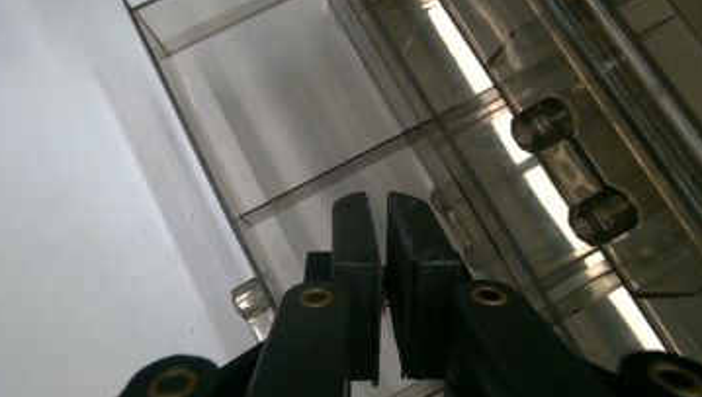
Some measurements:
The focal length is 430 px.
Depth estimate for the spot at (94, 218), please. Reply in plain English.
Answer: Somewhere near 17.0 centimeters.
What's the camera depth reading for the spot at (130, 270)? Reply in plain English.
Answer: The camera is 16.7 centimeters from the spot at (130, 270).
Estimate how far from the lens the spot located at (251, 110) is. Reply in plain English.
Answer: It's roughly 18.8 centimeters from the lens.
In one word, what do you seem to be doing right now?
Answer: Reaching
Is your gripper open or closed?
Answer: My gripper is almost fully closed, with just a narrow gap between the fingers.
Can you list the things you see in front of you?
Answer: I see my black gripper fingers, a clear plastic box with compartments, clear dumbbell-shaped plastic pieces on it, and a pale surface beside it.
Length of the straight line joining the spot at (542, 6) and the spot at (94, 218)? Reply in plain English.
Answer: I get 17.2 centimeters.
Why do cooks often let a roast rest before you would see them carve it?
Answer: Resting helps the meat hold on to its juices, so less liquid runs out when it's cut.
